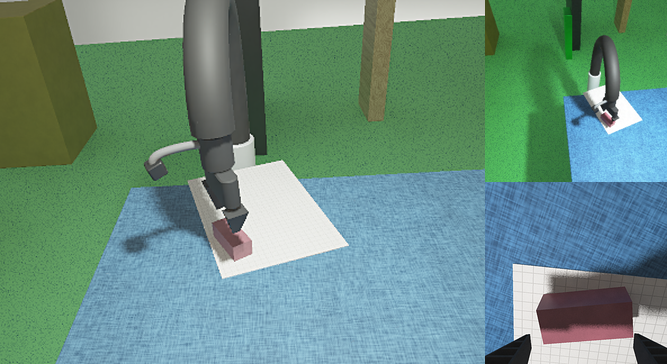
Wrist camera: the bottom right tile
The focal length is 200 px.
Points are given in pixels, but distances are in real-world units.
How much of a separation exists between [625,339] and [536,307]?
0.350 ft

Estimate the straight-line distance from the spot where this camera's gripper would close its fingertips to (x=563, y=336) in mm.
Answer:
39

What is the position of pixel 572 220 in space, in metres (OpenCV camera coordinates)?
(-0.003, -0.049, 0.180)

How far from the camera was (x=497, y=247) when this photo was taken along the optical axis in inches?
7.58

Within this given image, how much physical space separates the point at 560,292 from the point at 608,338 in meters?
0.066

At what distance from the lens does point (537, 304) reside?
8.27 inches

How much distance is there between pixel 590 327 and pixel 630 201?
11.9 centimetres

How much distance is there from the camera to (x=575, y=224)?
0.182 metres

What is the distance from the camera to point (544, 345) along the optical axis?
228mm

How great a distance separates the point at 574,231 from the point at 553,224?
0.067 feet

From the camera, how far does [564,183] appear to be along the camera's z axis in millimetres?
170

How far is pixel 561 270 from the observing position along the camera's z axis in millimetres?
196

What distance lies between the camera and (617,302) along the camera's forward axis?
169 millimetres

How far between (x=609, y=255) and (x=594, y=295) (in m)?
0.042

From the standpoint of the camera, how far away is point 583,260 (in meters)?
0.193

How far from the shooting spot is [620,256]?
190mm

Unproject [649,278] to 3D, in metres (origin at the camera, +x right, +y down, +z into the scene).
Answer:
(0.073, 0.006, 0.195)

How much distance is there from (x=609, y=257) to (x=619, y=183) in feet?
0.218

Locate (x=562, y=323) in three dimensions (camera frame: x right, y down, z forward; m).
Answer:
(-0.013, 0.046, 0.178)

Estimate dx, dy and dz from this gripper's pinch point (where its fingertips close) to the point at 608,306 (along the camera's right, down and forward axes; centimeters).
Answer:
(2.4, -2.3, 2.2)
